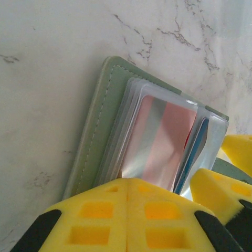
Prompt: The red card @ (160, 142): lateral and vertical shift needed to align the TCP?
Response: Right: 1.7 cm, up: 1.3 cm.

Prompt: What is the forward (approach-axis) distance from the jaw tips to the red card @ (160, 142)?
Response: Approx. 1.9 cm.

